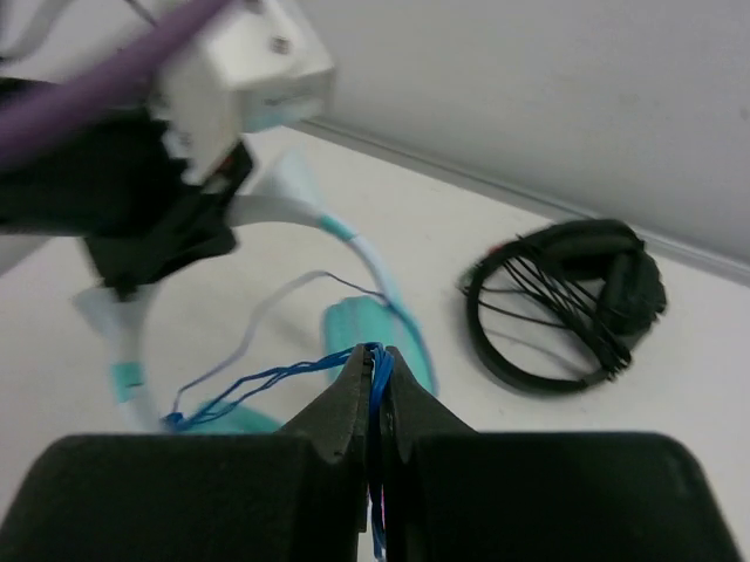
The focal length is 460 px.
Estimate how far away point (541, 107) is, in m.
0.540
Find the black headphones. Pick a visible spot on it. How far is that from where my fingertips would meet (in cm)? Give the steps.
Where the fingertips would meet: at (374, 356), depth ≈ 14.9 cm
Black headphones: at (551, 260), depth ≈ 43.7 cm
Ahead = object depth - fingertip depth = 43.7 - 14.9 = 28.8 cm
Right of the fingertips ≈ 16.4 cm
Down from the fingertips ≈ -4.6 cm
Total distance = √(ahead² + right² + down²) = √(28.8² + 16.4² + (-4.6)²) = 33.5 cm
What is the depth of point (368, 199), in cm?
58.7
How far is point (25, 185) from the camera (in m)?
0.151
